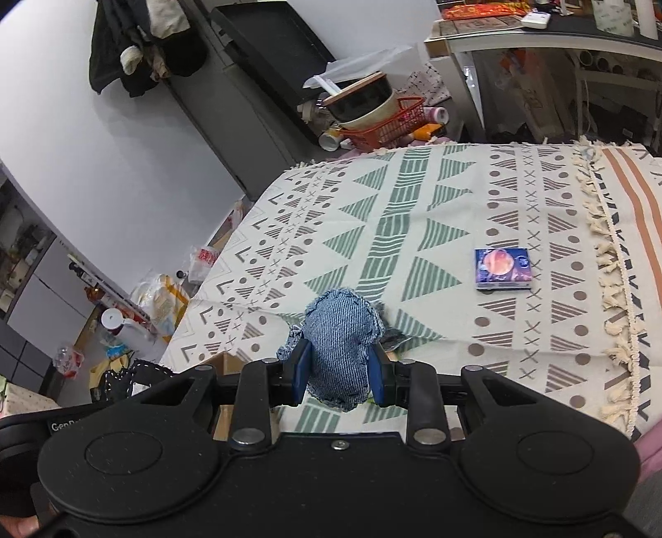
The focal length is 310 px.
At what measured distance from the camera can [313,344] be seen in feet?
0.440

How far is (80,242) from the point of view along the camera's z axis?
3.301 ft

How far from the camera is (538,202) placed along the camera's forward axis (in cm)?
37.7

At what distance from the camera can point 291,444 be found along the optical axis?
0.180ft

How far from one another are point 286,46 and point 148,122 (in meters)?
0.932

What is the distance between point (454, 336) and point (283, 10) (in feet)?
3.576

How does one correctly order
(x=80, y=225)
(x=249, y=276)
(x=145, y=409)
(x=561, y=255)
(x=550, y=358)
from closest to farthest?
(x=145, y=409)
(x=550, y=358)
(x=561, y=255)
(x=249, y=276)
(x=80, y=225)

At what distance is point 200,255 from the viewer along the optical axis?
1.421 metres

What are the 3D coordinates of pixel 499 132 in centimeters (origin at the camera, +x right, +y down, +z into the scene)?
(52.3, -45.8, 84.8)

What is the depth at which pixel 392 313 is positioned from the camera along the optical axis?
37.9 cm

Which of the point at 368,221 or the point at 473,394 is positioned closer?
the point at 473,394

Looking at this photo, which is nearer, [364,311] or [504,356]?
[364,311]

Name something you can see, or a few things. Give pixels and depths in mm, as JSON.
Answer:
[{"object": "denim pouch", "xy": [341, 331], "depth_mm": 135}]

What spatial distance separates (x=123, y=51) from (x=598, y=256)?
1.526 metres

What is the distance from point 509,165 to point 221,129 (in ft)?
4.763

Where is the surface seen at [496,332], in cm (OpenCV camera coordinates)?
(17.3, 6.8, 30.8)

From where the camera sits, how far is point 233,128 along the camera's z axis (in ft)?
4.570

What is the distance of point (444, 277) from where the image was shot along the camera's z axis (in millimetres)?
378
